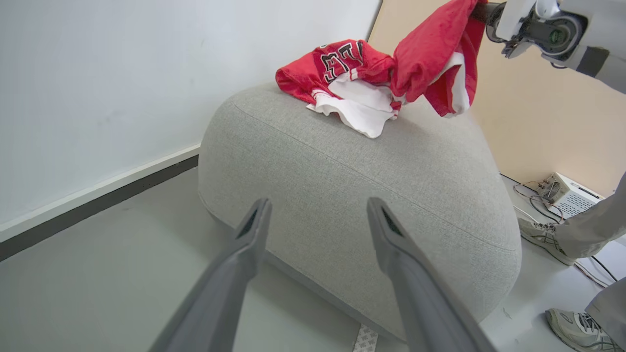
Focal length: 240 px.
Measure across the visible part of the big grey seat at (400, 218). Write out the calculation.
Physical size ≈ 54.7 cm
Endpoints: (199, 195), (519, 232)
Apparent size = sqrt((519 - 199)^2 + (232 - 195)^2) = 322 px
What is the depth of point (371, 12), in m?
1.31
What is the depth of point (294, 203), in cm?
36.6
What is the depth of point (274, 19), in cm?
69.3
